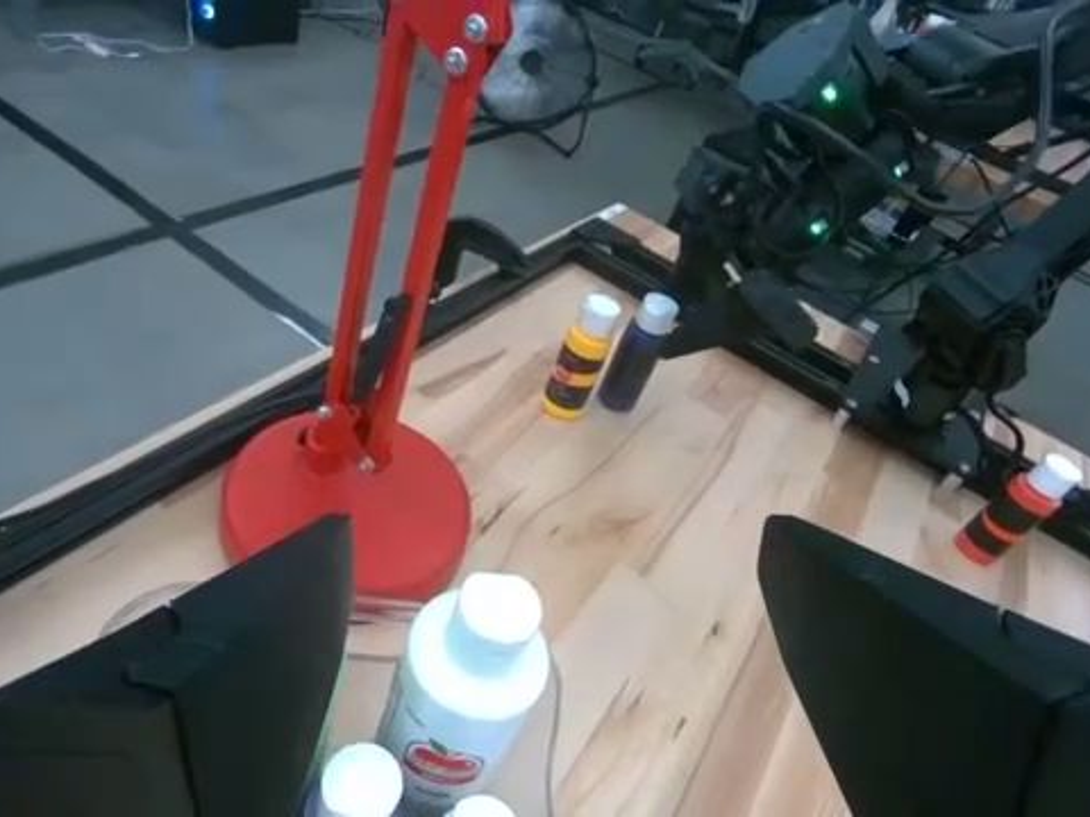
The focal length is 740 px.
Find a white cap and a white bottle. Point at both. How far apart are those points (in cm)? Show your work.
White cap: pixel (362, 784), depth ≈ 24.2 cm
White bottle: pixel (473, 670), depth ≈ 23.5 cm
Offset across the image ≈ 5.5 cm
Depth offset = 24.2 − 23.5 = 0.7 cm
Straight-line distance = √(offset across the image² + depth offset²) = √(5.5² + 0.7²) = 5.5 cm
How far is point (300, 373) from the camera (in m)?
0.51
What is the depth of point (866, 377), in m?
0.70
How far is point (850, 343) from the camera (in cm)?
78.8
